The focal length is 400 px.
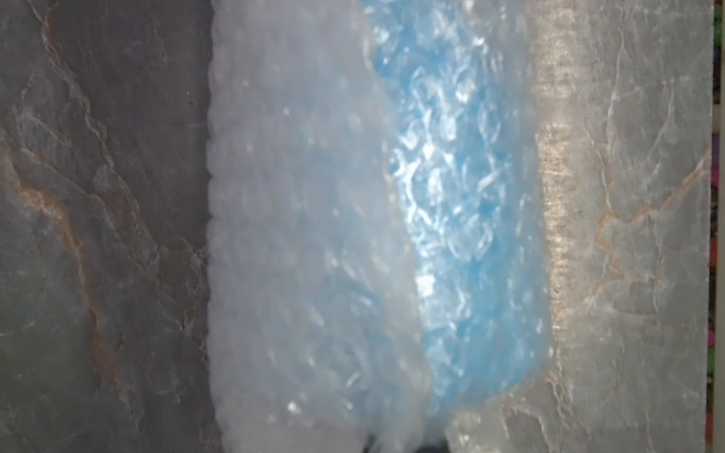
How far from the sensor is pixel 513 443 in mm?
165

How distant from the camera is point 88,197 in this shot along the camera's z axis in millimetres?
168

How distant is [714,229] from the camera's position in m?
0.15

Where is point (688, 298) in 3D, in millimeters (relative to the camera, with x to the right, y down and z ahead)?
(132, 27, 153)

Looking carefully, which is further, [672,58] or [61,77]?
[61,77]

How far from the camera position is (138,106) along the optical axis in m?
0.16

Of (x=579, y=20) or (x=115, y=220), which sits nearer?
(x=579, y=20)

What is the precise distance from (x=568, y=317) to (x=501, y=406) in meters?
0.04

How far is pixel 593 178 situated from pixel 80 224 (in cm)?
20.4

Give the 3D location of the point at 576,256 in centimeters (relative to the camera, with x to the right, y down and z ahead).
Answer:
(8.6, 1.1, 15.5)

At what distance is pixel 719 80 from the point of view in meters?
0.15

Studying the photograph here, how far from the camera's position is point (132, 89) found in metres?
0.16

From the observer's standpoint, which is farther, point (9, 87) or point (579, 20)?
point (9, 87)

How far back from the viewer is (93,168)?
167mm

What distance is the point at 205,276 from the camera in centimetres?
16.8

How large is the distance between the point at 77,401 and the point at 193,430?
0.05m

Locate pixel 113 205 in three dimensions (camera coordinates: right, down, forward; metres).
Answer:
(-0.097, -0.008, 0.168)

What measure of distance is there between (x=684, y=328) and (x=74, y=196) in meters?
0.25

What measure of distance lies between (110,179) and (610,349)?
0.21 m

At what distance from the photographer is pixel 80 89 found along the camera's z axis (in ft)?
0.54

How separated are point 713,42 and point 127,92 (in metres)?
0.24
